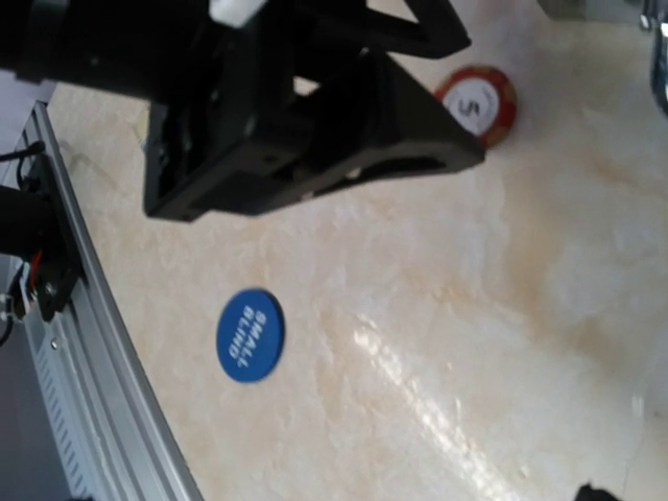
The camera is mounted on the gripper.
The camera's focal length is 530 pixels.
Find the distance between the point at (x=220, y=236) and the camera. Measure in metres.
0.303 metres, roughly.
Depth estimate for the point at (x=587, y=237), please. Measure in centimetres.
17.4 centimetres, roughly.
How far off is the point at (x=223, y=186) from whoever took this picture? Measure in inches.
Estimated at 4.9 inches.
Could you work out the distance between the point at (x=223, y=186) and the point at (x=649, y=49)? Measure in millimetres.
It comes to 157 millimetres.
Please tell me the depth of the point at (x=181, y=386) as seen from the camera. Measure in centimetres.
The point at (x=181, y=386) sits about 30.3 centimetres away.
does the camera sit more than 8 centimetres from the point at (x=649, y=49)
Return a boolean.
true
